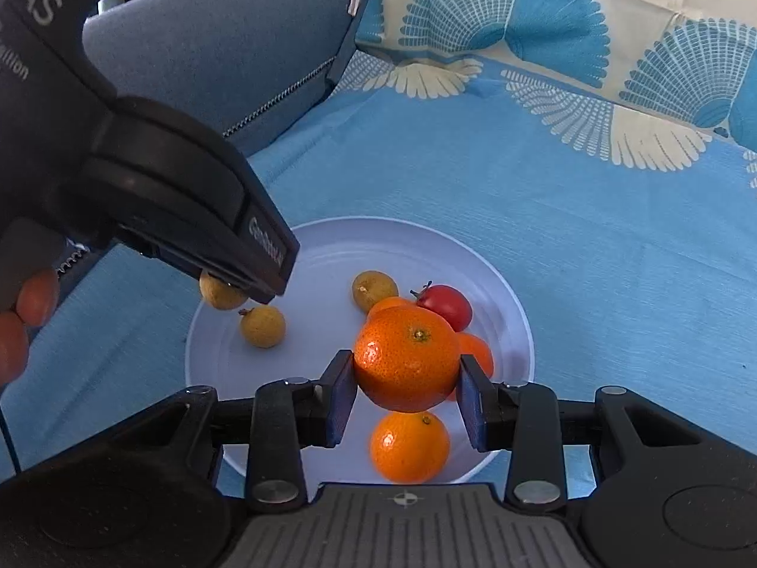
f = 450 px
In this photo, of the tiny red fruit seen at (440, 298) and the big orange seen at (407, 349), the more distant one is the tiny red fruit.
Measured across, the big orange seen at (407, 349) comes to 32 mm.
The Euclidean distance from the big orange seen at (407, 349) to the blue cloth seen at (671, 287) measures 273 mm.
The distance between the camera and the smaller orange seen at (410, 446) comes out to 193 mm.
